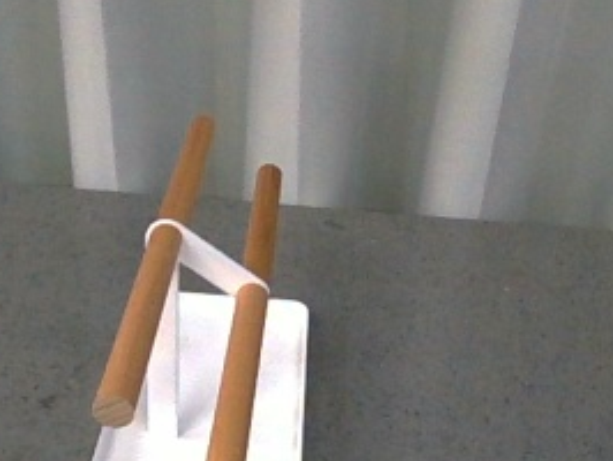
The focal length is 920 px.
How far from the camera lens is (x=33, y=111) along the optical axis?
0.72 m

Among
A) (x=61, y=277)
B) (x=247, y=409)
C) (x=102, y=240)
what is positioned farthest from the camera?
(x=102, y=240)

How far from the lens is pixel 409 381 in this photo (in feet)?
1.80

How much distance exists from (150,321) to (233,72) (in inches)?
14.71

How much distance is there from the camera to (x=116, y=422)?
0.32m

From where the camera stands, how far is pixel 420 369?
22.10 inches

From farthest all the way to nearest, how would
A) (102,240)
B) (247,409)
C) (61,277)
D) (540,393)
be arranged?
(102,240) > (61,277) > (540,393) > (247,409)

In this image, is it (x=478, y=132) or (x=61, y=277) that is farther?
(x=478, y=132)

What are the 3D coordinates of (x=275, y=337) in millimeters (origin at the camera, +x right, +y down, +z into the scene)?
(-20, 67, 569)

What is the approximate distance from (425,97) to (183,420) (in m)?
0.33

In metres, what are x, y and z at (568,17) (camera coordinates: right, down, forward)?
(0.183, -0.150, 0.660)

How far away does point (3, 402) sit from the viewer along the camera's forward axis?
19.81 inches

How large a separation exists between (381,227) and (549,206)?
0.15 m

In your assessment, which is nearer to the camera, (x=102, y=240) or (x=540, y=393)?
(x=540, y=393)

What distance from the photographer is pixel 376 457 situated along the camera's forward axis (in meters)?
0.49

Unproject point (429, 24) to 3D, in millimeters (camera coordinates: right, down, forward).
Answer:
(88, -148, 674)

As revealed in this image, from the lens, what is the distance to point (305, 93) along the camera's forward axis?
0.67m

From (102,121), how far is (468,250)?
29.2 cm

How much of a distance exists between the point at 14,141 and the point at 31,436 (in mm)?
330

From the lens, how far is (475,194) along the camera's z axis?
0.72 meters

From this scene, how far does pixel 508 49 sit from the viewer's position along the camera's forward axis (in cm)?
64.8

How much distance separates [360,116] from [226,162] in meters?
0.12
